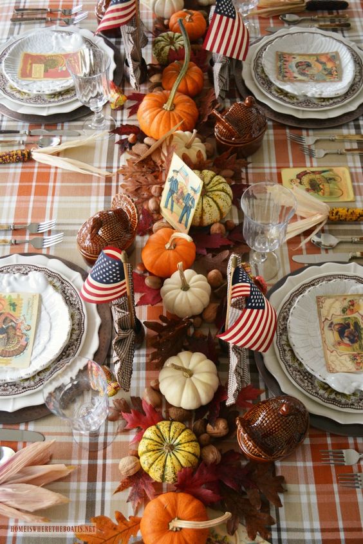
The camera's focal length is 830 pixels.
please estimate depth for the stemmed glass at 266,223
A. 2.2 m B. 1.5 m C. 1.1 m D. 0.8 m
B
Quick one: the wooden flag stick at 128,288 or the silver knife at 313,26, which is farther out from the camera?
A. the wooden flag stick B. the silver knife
B
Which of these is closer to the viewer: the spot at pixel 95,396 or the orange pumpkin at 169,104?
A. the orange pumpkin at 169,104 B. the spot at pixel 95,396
B
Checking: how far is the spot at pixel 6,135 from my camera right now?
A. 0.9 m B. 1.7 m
B
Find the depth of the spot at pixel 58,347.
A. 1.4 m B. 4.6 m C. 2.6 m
A
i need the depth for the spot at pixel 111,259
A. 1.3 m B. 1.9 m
A
